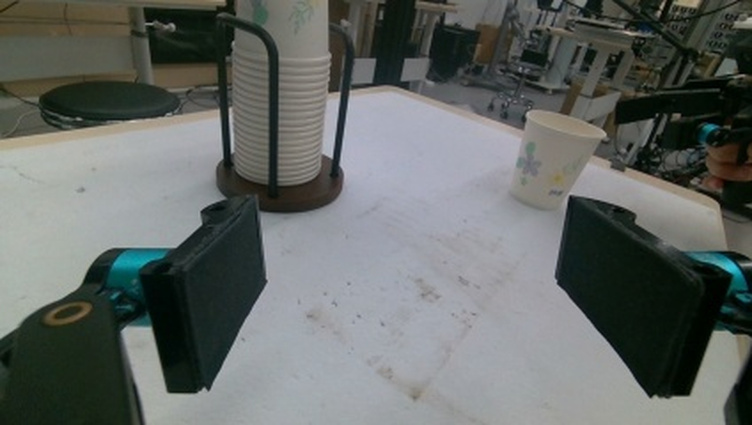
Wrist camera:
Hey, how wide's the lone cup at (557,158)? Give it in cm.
5.7 centimetres
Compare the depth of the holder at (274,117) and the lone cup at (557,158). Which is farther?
the lone cup
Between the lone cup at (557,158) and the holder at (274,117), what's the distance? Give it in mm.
249 millimetres
